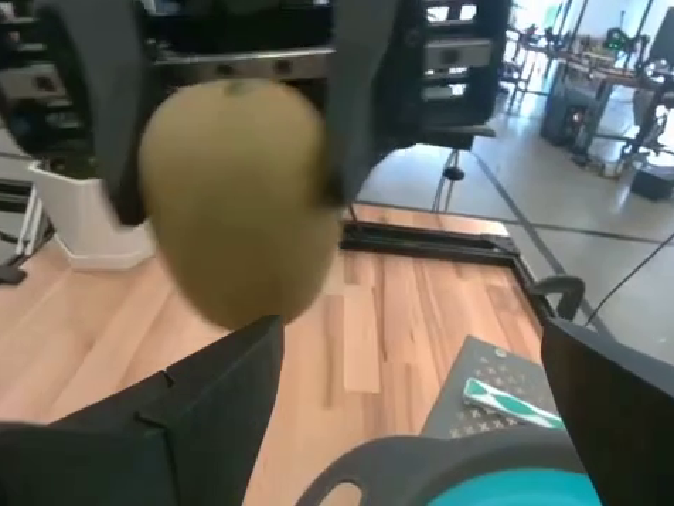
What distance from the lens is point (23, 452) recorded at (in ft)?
0.132

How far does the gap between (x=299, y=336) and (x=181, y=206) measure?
1.585ft

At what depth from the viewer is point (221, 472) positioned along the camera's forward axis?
0.077 meters

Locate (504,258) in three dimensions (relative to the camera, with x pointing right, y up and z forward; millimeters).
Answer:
(296, -10, 784)

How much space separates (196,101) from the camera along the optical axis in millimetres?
112

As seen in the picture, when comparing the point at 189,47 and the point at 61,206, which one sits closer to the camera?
the point at 189,47

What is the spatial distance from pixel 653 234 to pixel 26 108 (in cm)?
388.5

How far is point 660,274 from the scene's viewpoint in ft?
8.767

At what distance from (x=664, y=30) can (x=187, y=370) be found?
17.901 ft

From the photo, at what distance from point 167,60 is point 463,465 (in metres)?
0.189

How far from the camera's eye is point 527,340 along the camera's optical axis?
620 millimetres

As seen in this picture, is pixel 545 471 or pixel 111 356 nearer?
pixel 545 471

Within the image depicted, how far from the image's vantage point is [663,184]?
12.359 feet

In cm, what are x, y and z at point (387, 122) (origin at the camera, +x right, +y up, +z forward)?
(1.8, 4.7, 16.4)

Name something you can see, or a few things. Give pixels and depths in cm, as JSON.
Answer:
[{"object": "held fruit", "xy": [234, 196], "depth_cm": 10.7}]

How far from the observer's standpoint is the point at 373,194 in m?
3.112

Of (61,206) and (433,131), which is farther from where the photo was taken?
(61,206)

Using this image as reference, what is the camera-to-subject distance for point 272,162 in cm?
10.6
